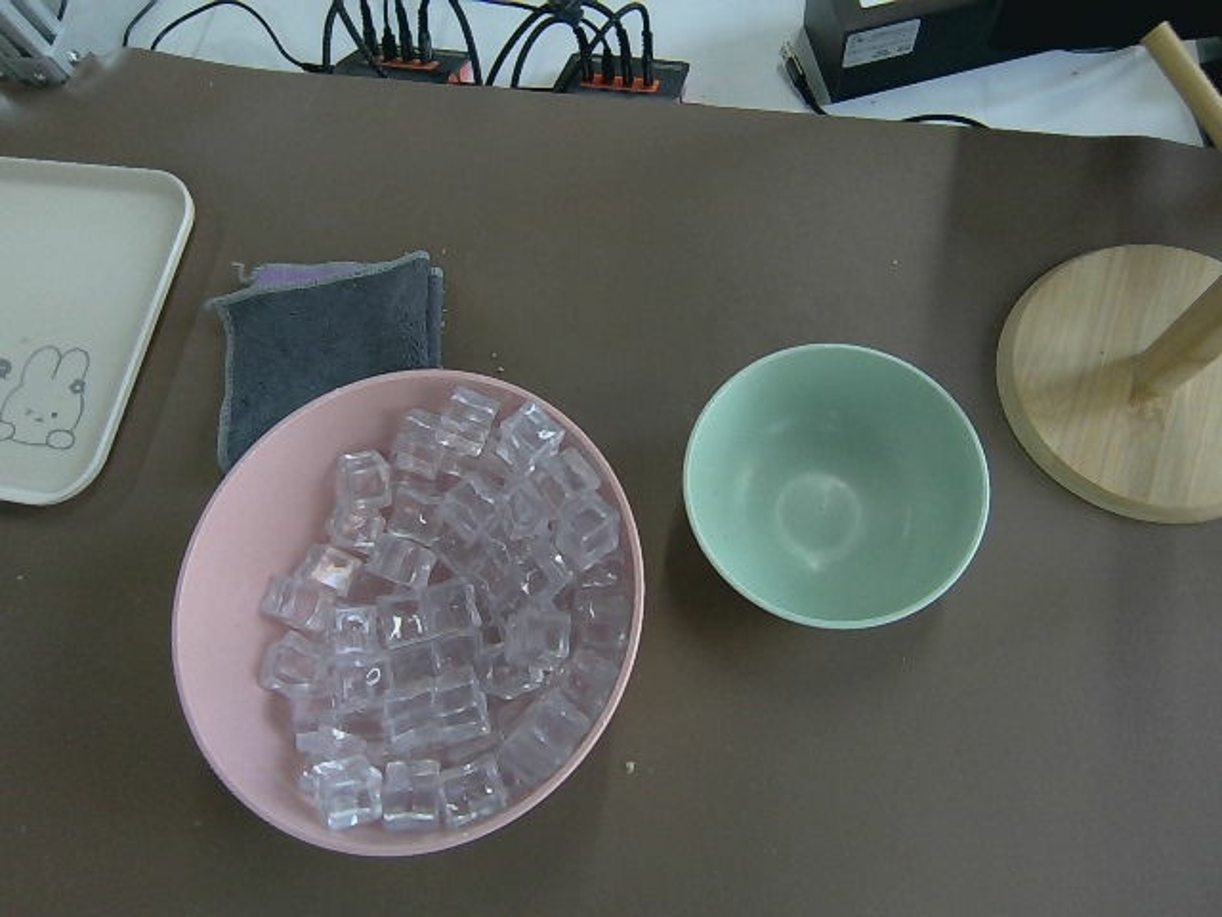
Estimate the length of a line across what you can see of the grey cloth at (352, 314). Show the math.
Actual size: about 13.7 cm
Opposite edges: (226, 377), (440, 271)
Size in the image = sqrt((440 - 226)^2 + (377 - 271)^2) = 239 px
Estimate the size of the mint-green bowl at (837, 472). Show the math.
Actual size: about 13.4 cm
Opposite edges: (684, 486), (988, 486)
Size in the image = 988 - 684 = 304 px
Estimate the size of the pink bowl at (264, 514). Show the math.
Actual size: about 19.8 cm
Opposite edges: (407, 373), (407, 854)
Size in the image = 854 - 373 = 481 px
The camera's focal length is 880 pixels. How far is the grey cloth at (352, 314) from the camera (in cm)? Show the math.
Distance = focal length * actual size / size in the image = 880 * 13.7 / 239 = 50.4 cm
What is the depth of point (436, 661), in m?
0.403
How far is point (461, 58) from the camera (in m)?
0.685
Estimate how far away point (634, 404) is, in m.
0.483
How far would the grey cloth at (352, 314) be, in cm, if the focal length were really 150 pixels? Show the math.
Distance = focal length * actual size / size in the image = 150 * 13.7 / 239 = 8.6 cm
